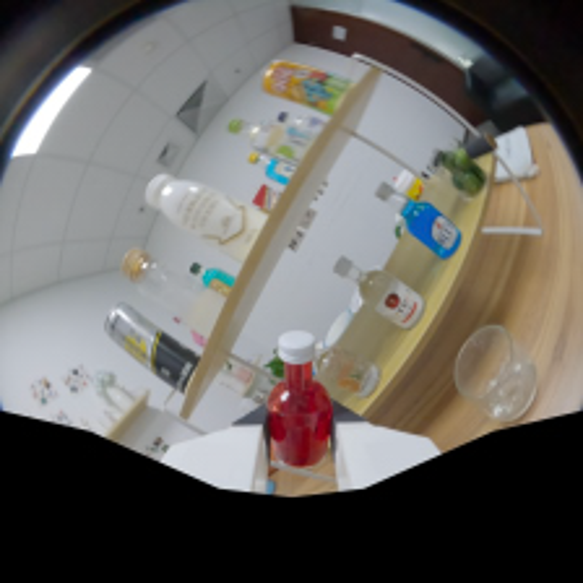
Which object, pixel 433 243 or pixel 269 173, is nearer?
pixel 433 243

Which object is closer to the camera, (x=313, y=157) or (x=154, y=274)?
(x=313, y=157)

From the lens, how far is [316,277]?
202.6 cm

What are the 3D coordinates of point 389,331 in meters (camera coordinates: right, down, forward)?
(0.114, 0.045, 0.246)

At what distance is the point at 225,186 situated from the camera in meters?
1.91

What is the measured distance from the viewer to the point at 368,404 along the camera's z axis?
7.98 inches

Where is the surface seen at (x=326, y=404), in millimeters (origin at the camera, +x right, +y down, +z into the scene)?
(17, 54, 99)

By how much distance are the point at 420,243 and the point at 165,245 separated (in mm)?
2361

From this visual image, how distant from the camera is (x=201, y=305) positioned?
21.3cm

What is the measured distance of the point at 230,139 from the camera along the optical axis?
181.3 centimetres

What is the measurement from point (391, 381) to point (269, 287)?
190.5cm

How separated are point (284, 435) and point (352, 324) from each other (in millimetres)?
298

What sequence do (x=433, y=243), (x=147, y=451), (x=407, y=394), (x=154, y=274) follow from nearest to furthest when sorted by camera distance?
1. (x=433, y=243)
2. (x=154, y=274)
3. (x=407, y=394)
4. (x=147, y=451)

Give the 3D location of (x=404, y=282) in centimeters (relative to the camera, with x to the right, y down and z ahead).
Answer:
(14.6, -1.4, 26.9)

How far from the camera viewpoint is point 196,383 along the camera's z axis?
205mm

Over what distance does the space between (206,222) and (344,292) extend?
1936 millimetres

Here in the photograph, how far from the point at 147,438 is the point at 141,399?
19.3 centimetres

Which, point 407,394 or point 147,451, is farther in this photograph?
point 147,451

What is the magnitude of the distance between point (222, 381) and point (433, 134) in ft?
10.18

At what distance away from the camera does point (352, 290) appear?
2.03 meters

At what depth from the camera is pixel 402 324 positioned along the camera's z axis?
206mm

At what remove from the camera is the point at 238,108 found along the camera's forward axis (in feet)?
5.67

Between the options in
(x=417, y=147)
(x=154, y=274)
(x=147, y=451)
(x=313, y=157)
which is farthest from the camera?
(x=417, y=147)
